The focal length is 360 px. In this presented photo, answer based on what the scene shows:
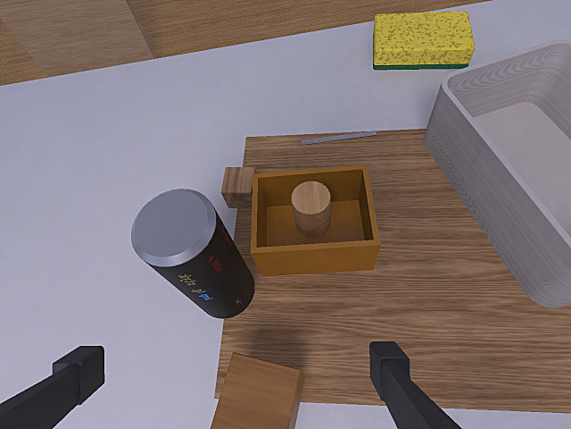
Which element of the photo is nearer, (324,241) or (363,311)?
(363,311)

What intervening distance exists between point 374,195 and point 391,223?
3.6 cm

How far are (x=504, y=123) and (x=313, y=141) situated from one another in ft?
0.67

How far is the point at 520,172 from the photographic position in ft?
1.15

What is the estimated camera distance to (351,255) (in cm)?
29.2

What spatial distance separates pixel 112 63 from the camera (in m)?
1.49

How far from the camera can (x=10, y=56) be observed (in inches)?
68.33

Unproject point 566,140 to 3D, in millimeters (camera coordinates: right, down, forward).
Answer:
(287, -75, 364)

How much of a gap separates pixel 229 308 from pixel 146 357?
89 millimetres

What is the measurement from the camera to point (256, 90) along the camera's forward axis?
1.499 ft

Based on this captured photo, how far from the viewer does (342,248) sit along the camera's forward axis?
0.28 meters

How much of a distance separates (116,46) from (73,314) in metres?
1.42

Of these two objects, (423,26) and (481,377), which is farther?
(423,26)

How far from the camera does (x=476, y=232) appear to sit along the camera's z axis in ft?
1.08

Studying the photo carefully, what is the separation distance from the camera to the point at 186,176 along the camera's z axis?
401 millimetres

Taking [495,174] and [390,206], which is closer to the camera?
[495,174]

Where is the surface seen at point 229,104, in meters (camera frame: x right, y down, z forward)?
(-0.071, -0.139, 0.450)
